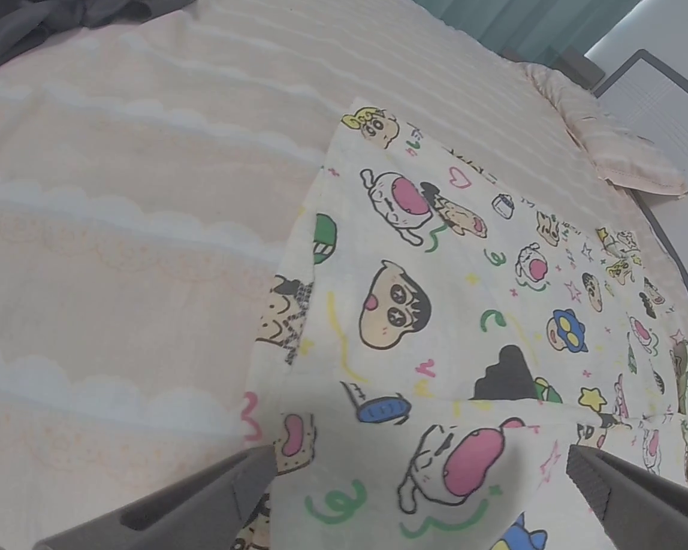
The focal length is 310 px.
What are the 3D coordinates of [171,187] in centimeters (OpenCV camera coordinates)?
(-8.6, -4.3, 14.9)

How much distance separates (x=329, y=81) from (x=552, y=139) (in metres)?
0.544

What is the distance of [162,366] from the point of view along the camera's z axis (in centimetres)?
10.7

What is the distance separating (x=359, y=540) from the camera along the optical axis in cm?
7.8

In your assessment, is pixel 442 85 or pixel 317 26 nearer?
pixel 317 26

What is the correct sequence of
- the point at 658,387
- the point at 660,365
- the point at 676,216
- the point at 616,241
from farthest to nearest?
the point at 676,216 → the point at 616,241 → the point at 660,365 → the point at 658,387

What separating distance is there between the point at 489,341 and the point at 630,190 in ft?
3.690

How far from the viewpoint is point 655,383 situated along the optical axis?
20.6cm

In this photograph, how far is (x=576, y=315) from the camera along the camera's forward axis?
218mm

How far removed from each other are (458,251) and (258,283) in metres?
0.113

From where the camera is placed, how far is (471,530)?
3.57 inches

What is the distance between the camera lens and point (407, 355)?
0.138m

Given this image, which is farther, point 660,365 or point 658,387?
point 660,365

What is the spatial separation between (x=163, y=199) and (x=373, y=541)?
0.544 ft

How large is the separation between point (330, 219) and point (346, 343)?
0.071m

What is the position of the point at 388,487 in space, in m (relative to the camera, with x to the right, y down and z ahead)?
(0.012, 0.074, 0.094)

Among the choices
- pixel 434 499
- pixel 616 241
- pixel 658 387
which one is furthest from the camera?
pixel 616 241

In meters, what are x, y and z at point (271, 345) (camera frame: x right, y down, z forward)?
(-0.030, 0.028, 0.125)

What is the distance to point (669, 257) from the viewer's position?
583 millimetres

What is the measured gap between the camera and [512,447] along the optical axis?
11.0 cm

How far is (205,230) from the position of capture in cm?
14.3

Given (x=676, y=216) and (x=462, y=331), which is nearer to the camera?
(x=462, y=331)

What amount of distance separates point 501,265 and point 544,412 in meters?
0.123
